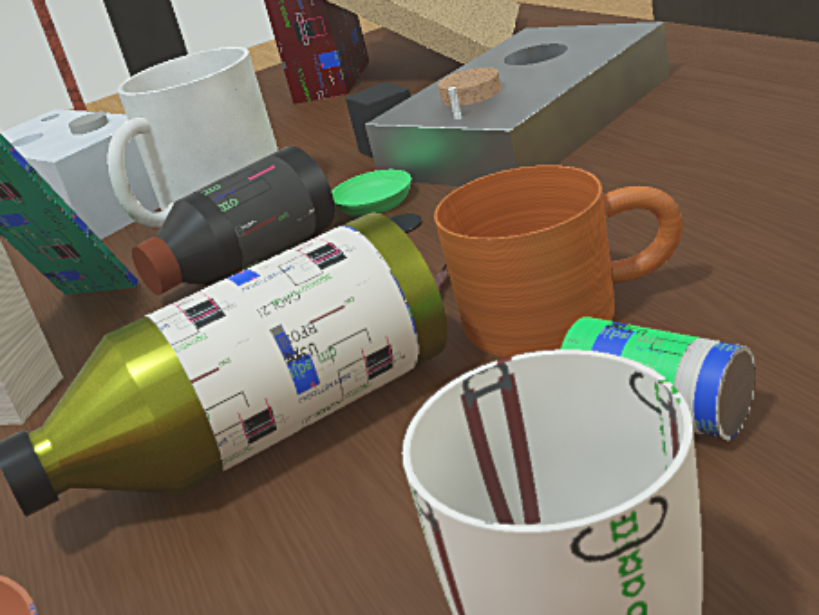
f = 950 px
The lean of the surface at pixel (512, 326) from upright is 2°.
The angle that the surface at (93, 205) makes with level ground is 90°.
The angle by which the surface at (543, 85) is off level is 0°.
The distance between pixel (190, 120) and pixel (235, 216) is 9 centimetres.
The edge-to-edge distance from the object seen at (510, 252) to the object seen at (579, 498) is 11 centimetres.
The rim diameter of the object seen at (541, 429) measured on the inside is 7 centimetres.
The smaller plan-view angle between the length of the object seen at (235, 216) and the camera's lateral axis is 42°.
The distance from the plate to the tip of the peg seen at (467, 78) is 1 centimetre.
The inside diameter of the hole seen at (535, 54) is 4 centimetres.
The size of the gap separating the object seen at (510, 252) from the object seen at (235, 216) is 13 centimetres.
